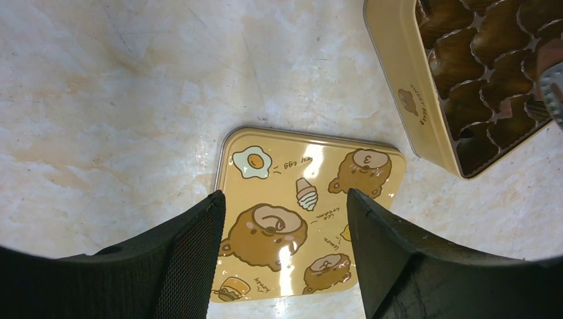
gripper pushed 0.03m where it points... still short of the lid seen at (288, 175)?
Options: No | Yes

Yes

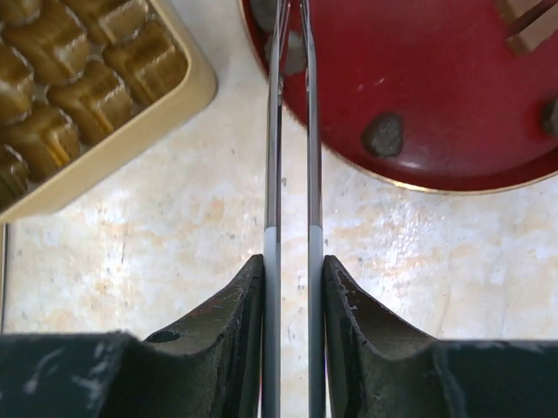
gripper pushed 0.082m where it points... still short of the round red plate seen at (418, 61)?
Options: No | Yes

Yes

